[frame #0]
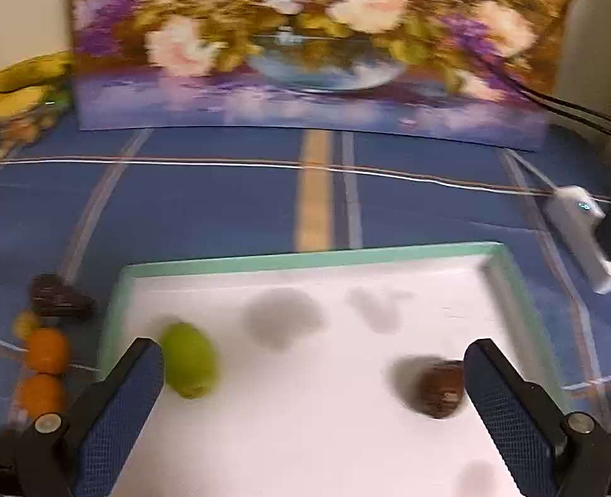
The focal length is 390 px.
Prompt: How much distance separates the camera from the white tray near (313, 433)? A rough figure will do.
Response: It's roughly 0.21 m from the lens.

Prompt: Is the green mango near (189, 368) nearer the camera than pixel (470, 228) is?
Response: Yes

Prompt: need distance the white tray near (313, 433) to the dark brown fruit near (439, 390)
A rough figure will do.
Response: 0.08 m

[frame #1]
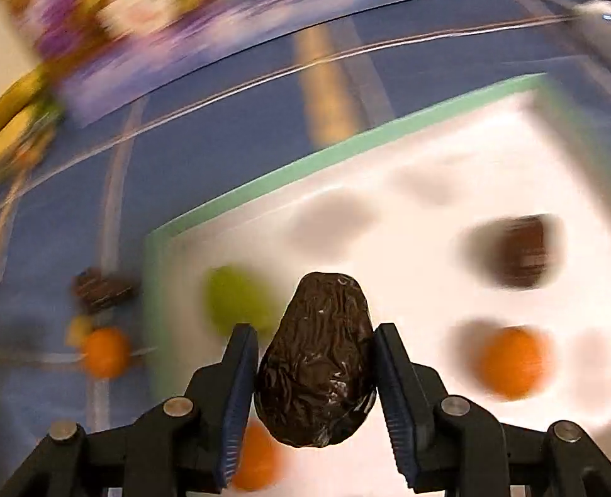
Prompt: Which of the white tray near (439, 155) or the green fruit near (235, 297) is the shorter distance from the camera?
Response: The green fruit sits closer.

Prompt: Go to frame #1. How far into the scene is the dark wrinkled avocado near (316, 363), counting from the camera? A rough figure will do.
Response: 0.10 m from the camera.

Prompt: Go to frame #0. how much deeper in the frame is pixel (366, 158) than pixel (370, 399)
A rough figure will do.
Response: 0.15 m, approximately.

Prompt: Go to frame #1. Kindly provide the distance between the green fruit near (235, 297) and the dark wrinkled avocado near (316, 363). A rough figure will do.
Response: I get 0.10 m.

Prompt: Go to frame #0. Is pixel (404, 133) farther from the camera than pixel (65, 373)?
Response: Yes

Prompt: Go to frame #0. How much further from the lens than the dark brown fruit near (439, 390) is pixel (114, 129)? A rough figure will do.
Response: That's about 0.21 m.

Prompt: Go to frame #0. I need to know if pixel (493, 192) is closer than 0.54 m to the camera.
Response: Yes

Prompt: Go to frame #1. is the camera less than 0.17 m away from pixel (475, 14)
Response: No

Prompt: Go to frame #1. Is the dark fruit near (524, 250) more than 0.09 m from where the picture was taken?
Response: Yes

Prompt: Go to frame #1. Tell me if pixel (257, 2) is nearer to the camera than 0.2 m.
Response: No

